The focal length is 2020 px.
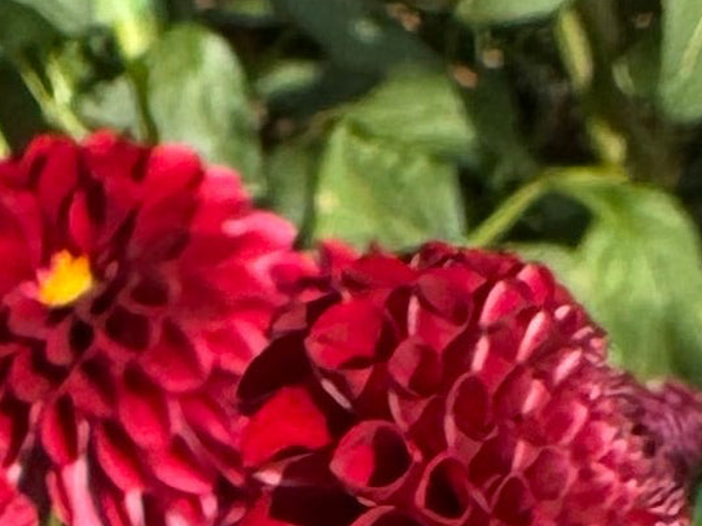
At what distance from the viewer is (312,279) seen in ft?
1.74

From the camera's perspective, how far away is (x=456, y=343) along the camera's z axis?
1.55 ft

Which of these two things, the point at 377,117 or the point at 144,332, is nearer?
the point at 144,332

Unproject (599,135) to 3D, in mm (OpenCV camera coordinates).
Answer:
(125, -64, 1032)

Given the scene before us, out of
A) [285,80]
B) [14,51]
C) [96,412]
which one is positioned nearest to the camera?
[96,412]

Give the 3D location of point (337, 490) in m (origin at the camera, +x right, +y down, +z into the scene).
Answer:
(0.00, 0.05, 0.48)

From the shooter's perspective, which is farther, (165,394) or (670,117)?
(670,117)

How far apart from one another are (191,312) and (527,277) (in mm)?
106

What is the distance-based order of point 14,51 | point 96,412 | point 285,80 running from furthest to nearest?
point 285,80 → point 14,51 → point 96,412

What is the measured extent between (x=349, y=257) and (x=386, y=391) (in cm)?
11

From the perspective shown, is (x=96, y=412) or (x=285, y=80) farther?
(x=285, y=80)

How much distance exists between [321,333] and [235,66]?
13.6 inches

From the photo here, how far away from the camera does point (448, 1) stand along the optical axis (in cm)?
115

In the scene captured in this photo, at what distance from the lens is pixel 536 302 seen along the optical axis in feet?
1.63

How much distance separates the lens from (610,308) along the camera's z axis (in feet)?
2.75

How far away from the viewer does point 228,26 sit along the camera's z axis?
120cm

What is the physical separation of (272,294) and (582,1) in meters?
0.48

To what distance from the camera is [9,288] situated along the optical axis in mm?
584

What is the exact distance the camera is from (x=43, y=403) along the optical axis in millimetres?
571

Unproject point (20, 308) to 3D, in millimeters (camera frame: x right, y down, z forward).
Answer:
(-95, 13, 575)

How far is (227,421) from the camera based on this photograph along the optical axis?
0.57 meters

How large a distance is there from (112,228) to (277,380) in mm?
117
